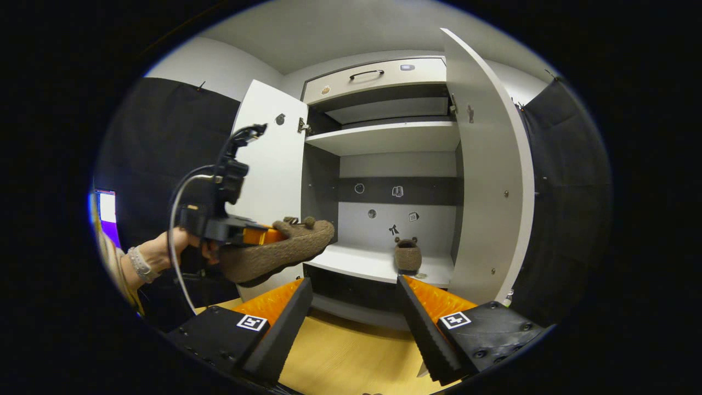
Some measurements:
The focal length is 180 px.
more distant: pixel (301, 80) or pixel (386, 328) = pixel (301, 80)
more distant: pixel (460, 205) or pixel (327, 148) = pixel (327, 148)
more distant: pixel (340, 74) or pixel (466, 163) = pixel (340, 74)
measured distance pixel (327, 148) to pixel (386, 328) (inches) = 29
